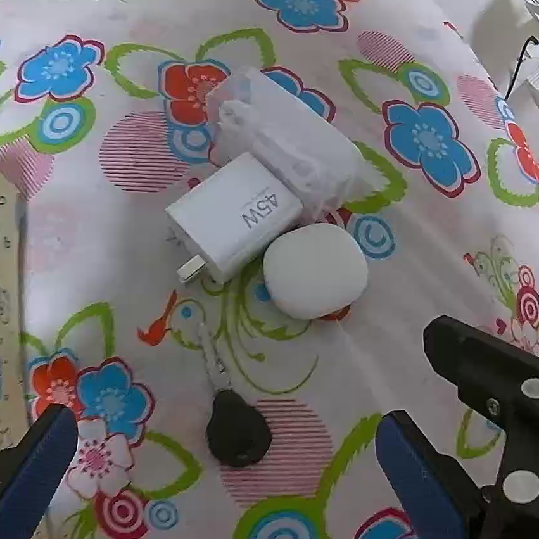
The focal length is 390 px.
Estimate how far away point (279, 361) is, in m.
0.197
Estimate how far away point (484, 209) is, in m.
0.225
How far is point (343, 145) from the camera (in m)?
0.168
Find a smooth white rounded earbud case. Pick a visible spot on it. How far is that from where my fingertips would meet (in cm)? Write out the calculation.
Where the fingertips would meet: pixel (223, 401), depth ≈ 13.1 cm
Smooth white rounded earbud case: pixel (315, 272), depth ≈ 19.2 cm
Ahead = object depth - fingertip depth = 19.2 - 13.1 = 6.1 cm
Right of the fingertips ≈ 4.6 cm
Down from the fingertips ≈ -4.9 cm
Straight-line distance = sqrt(ahead^2 + right^2 + down^2) = sqrt(6.1^2 + 4.6^2 + (-4.9)^2) = 9.1 cm
